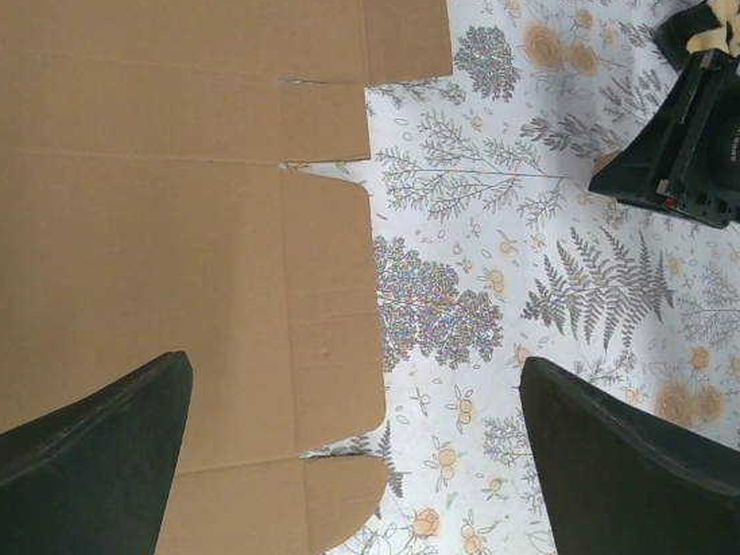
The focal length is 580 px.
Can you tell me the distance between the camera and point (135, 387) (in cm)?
11.5

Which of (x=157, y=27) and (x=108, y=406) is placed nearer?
(x=108, y=406)

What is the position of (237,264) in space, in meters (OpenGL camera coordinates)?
(-0.080, 0.008, -0.351)

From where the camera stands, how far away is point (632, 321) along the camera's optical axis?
0.47 meters

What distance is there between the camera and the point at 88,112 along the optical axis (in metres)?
0.33

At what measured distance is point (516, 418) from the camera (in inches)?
16.10

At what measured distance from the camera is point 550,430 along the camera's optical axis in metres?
0.13

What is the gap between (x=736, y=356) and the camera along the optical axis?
506 millimetres

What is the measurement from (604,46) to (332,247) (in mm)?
317

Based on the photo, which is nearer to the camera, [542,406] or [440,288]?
[542,406]

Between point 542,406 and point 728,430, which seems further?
point 728,430

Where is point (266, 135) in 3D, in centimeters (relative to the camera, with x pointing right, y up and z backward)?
(-6.6, 9.0, -37.1)

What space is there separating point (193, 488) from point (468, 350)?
0.20 m

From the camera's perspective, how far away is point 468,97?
43.8 centimetres

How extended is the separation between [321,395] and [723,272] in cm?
38.9

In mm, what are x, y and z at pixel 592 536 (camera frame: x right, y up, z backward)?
(40, -47, -103)

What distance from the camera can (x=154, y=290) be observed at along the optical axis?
330 millimetres

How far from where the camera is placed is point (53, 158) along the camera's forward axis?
0.32 metres

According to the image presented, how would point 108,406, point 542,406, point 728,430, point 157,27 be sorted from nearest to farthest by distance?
point 108,406 → point 542,406 → point 157,27 → point 728,430

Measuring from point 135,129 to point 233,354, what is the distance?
144 millimetres

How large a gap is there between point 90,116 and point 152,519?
27.9 cm

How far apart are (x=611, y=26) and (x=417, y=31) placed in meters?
0.21

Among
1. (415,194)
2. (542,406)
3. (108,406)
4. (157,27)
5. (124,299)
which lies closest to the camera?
(108,406)
